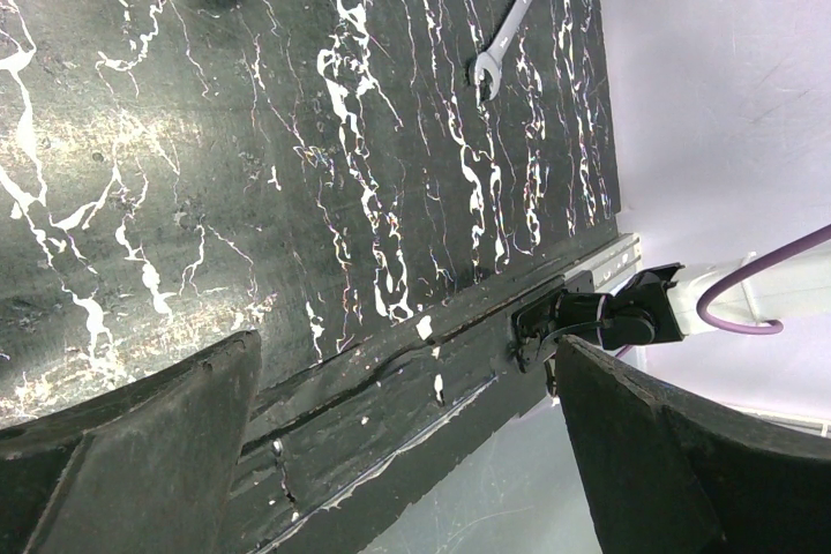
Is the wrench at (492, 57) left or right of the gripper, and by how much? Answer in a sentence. The TCP must translate sideways to align with the wrench at (492, 57), by 0.082 meters to the right.
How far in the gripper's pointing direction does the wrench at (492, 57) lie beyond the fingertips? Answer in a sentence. Projected onto the approach axis, the distance from the fingertips to the wrench at (492, 57) comes to 0.413 meters.
